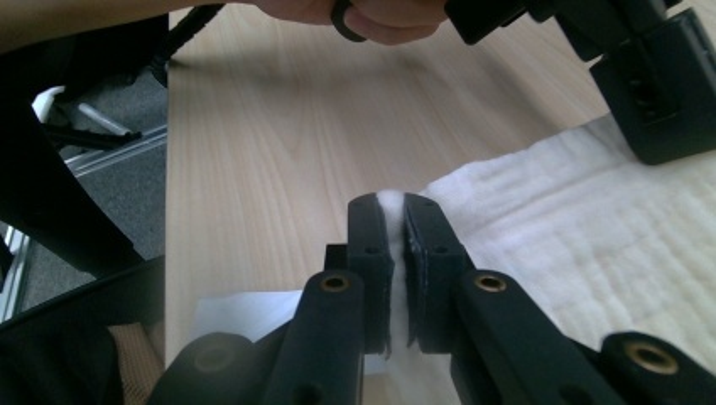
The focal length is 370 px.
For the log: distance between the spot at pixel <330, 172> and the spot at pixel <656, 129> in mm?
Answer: 127 mm
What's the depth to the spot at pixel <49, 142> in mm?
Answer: 288 mm
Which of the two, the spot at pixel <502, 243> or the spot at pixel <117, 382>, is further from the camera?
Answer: the spot at pixel <117, 382>
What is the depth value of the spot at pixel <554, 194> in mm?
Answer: 141 mm
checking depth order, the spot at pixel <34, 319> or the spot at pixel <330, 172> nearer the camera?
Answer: the spot at pixel <330, 172>
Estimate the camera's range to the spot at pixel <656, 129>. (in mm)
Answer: 122 mm
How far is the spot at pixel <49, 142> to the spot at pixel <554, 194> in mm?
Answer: 354 mm
